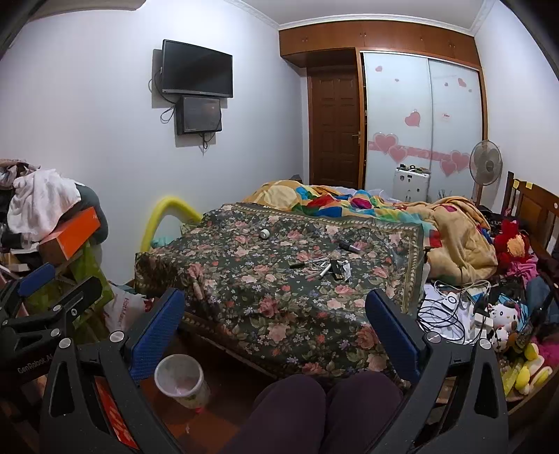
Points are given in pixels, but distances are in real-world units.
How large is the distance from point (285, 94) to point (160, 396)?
3.097 meters

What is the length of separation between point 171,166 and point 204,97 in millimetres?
579

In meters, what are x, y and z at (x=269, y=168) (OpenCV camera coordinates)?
(-0.041, -0.722, 2.444)

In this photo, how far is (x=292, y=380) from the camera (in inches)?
13.96

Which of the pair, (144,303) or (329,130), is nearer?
(144,303)

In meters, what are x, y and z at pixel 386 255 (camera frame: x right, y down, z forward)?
(0.397, 0.088, 0.677)

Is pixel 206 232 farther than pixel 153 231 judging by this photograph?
No

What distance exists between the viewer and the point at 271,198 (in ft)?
3.685

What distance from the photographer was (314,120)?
2.851m

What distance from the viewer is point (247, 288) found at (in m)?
0.594

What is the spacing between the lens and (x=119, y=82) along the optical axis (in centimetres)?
80.3

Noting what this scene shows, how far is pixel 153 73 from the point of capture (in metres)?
0.974

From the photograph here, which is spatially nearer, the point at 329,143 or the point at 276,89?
the point at 276,89

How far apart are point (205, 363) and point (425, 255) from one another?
3.215 ft

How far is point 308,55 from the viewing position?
2.025m

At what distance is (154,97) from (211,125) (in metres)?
0.520

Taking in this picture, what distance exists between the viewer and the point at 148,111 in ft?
3.486

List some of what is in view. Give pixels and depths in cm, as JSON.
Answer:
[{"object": "white bag", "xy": [124, 309], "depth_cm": 87.6}]
